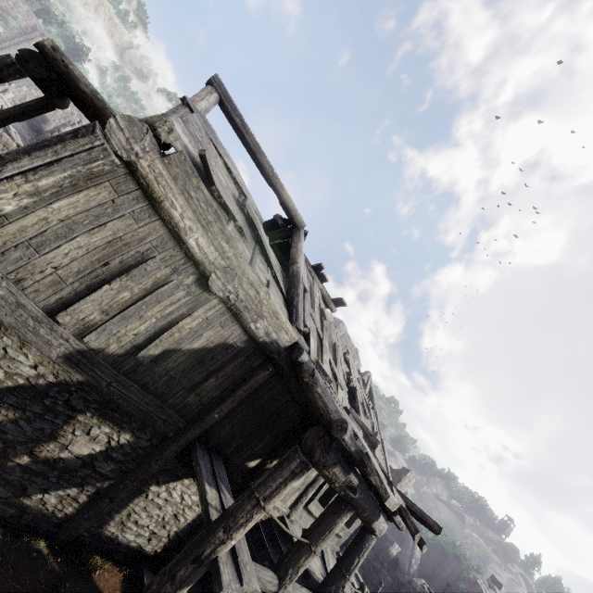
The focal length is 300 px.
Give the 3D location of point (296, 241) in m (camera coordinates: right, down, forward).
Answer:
(-0.02, -1.84, 9.88)

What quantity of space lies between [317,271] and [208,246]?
7924mm

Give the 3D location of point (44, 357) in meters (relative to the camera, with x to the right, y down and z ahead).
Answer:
(-3.64, 0.88, 4.28)

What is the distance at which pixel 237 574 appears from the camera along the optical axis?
14.4ft

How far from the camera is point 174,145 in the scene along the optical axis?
4.55 metres

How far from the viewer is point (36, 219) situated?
382 cm

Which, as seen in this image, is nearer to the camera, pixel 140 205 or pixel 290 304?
pixel 140 205

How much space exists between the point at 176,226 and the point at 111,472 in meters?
4.62

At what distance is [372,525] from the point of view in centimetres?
680

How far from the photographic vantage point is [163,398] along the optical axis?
5.55m

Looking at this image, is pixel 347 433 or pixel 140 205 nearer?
pixel 140 205

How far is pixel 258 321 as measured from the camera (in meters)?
5.95

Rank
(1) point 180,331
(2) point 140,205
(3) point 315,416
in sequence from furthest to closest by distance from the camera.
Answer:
(3) point 315,416 > (1) point 180,331 > (2) point 140,205

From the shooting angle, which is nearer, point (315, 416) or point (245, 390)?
point (245, 390)

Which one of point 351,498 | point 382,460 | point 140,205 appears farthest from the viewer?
point 382,460

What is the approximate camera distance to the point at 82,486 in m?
5.24

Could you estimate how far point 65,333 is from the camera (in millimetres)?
4305

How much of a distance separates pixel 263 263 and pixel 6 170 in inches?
168

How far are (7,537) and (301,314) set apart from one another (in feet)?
20.7

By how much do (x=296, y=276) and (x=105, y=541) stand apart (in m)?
6.98

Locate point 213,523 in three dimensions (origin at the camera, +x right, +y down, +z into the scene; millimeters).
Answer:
(-1249, 3425, 4465)

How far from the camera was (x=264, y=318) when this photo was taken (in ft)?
20.0

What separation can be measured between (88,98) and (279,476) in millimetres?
9228
